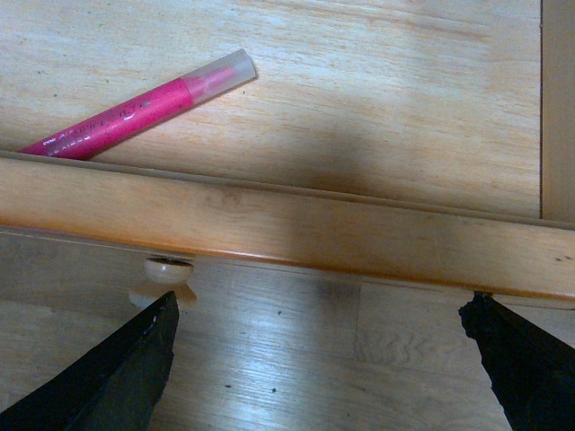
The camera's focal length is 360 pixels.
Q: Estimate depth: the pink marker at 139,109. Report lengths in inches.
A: 6.2in
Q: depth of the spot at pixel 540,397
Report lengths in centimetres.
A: 7.3cm
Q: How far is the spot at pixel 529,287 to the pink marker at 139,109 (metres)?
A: 0.157m
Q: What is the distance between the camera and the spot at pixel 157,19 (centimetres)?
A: 18.6cm
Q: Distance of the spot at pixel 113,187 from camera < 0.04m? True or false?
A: false
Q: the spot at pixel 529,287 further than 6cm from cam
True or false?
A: true
